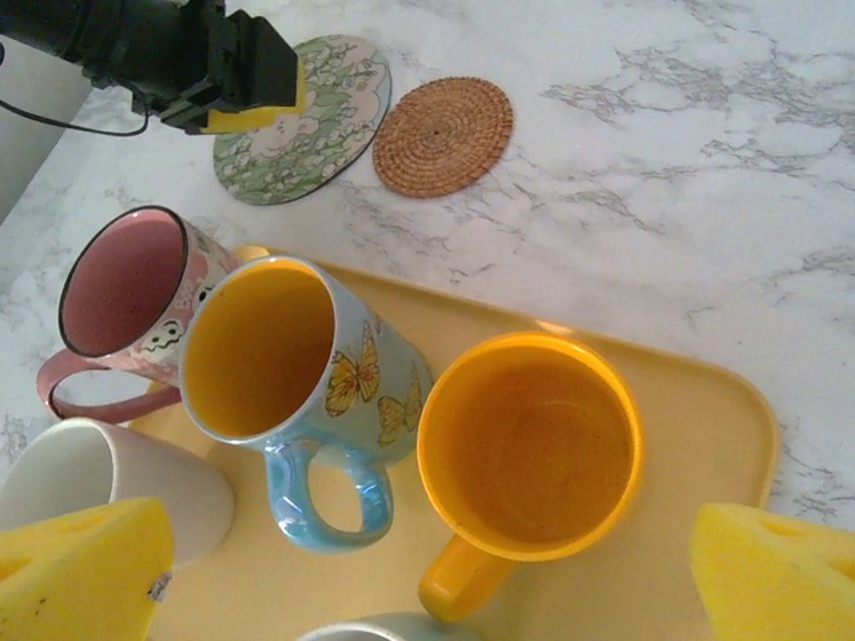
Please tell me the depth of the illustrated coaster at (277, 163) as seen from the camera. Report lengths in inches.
approximately 17.4 inches

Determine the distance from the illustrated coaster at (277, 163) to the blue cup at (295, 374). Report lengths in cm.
approximately 21.7 centimeters

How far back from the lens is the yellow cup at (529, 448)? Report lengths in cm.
approximately 27.2 centimeters

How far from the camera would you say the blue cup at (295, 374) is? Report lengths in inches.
approximately 12.2 inches

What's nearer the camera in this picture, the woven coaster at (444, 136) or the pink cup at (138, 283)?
the pink cup

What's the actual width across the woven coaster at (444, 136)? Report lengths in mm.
approximately 108 millimeters

